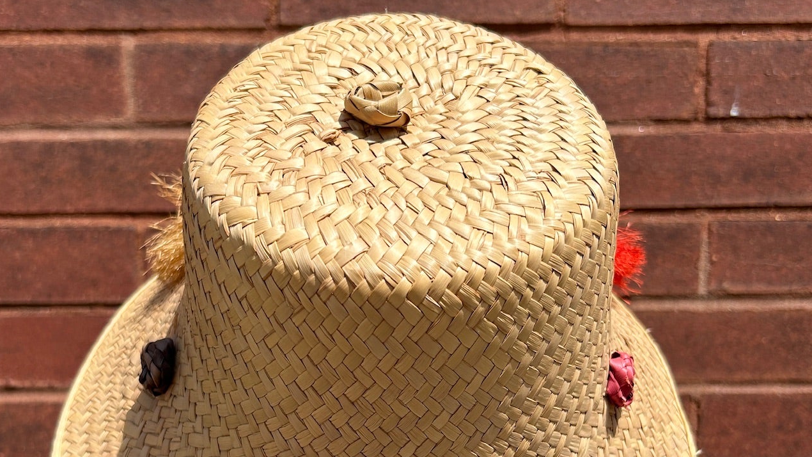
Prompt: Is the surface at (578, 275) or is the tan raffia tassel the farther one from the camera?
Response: The tan raffia tassel

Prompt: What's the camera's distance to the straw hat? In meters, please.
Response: Roughly 0.786 m

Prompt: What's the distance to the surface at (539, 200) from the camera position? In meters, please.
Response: Roughly 0.777 m

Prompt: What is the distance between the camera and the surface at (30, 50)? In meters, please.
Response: Roughly 1.125 m

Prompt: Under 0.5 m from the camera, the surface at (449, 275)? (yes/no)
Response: No

